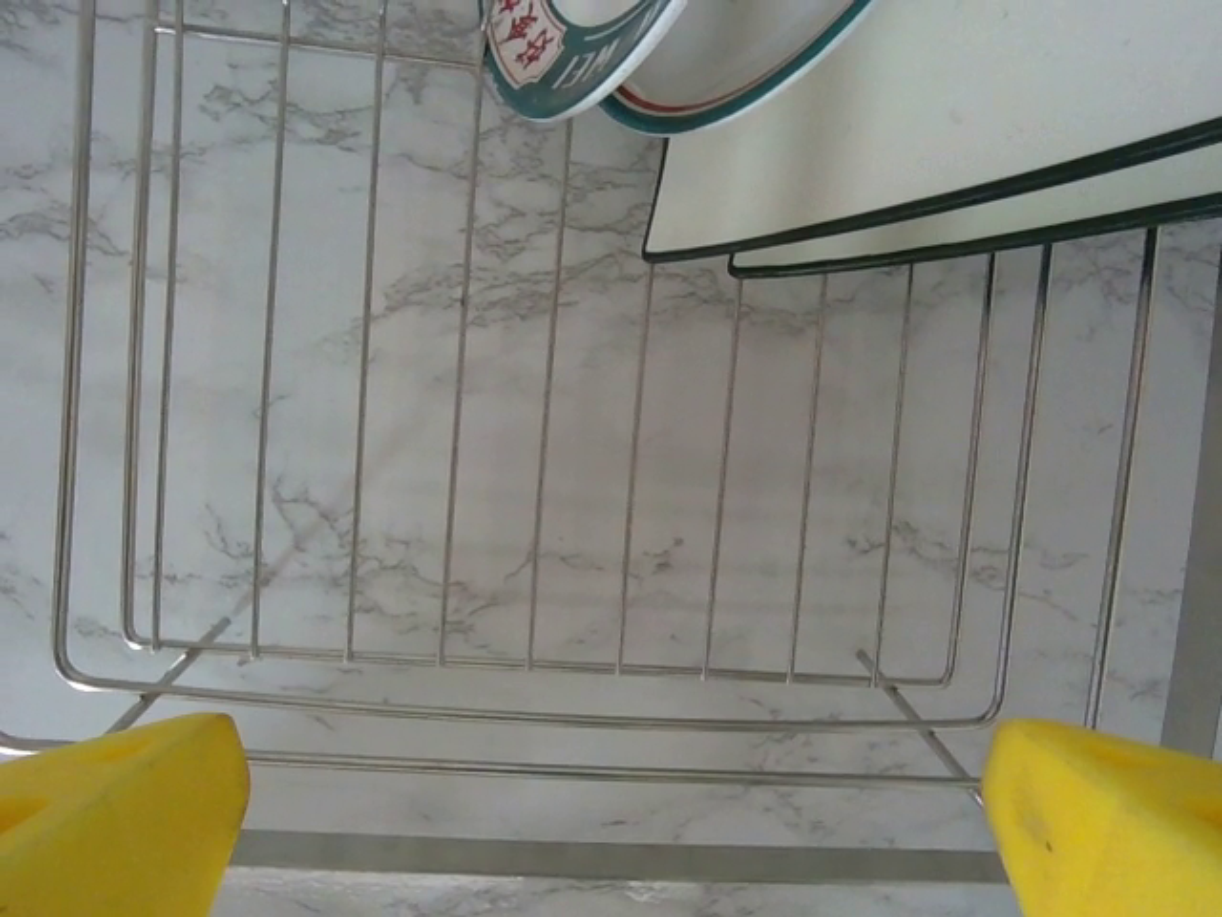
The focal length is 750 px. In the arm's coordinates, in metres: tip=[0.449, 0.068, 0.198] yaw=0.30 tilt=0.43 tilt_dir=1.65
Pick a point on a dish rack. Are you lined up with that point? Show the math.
Dish rack: at (825, 696)
Going straight down, the gripper lands at: (568, 557)
Error right in the picture ≈ 0.098 m
Error up in the picture ≈ -0.054 m
Picture right, in the arm's axes = (cos(yaw), sin(yaw)) = (cos(0.30), sin(0.30)) = (0.955, 0.296)
Picture up, in the arm's axes = (-sin(yaw), cos(yaw)) = (-0.296, 0.955)
Move = error right × picture right + error up × picture up = 0.098 × (0.955, 0.296) + (-0.054) × (-0.296, 0.955) = (0.110, -0.023) m
Target = tip + move = (0.449, 0.068) + (0.110, -0.023) = (0.559, 0.045) m
Length of the move = √(0.110² + (-0.023)²) = 0.112 m
Lined up (within 0.02 m)? 0.112 ≥ 0.02, so no
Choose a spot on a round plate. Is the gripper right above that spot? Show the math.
Round plate: at (736, 52)
Going straight down, the gripper lands at: (568, 557)
Error right in the picture ≈ 0.039 m
Error up in the picture ≈ 0.139 m
Picture right, in the arm's axes = (cos(yaw), sin(yaw)) = (cos(0.30), sin(0.30)) = (0.955, 0.296)
Picture up, in the arm's axes = (-sin(yaw), cos(yaw)) = (-0.296, 0.955)
Move = error right × picture right + error up × picture up = 0.039 × (0.955, 0.296) + 0.139 × (-0.296, 0.955) = (-0.004, 0.144) m
Target = tip + move = (0.449, 0.068) + (-0.004, 0.144) = (0.445, 0.212) m
Length of the move = √((-0.004)² + 0.144²) = 0.144 m
Lined up (within 0.02 m)? 0.144 ≥ 0.02, so no
